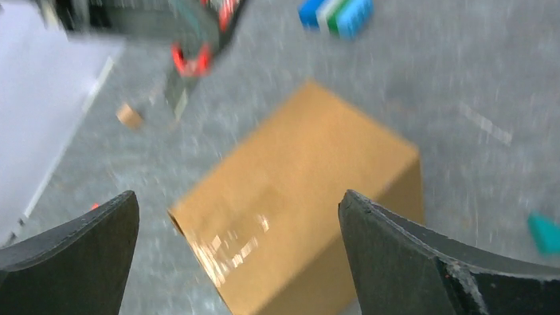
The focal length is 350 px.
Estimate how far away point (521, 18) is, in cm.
42.9
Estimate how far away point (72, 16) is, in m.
0.204
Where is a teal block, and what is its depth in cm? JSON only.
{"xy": [558, 240], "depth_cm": 29.8}
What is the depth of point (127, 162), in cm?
62.9
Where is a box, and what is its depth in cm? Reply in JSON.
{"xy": [255, 218], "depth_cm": 24.6}
